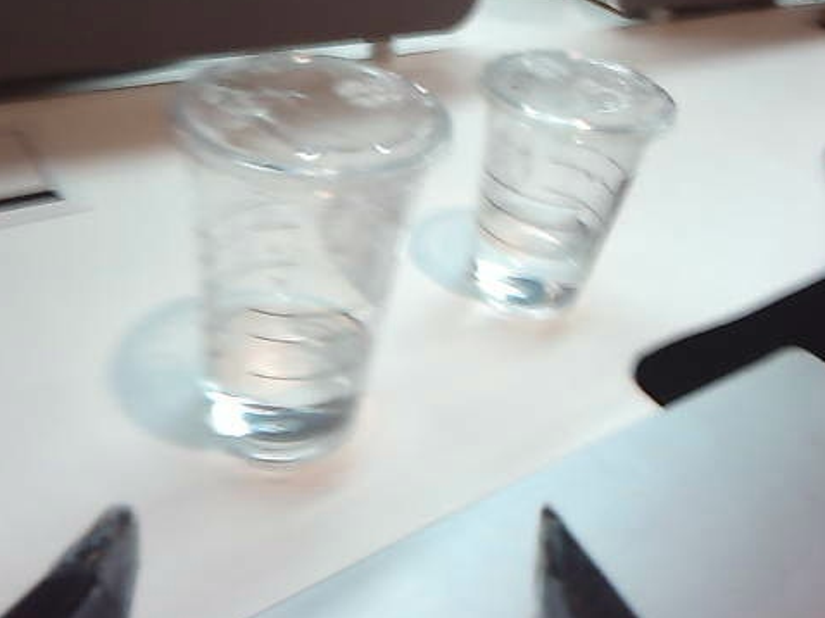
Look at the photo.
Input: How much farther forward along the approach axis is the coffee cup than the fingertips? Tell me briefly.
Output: The coffee cup: 15.7 centimetres.
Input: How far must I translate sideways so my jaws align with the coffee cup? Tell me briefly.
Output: Just about 2.8 centimetres left.
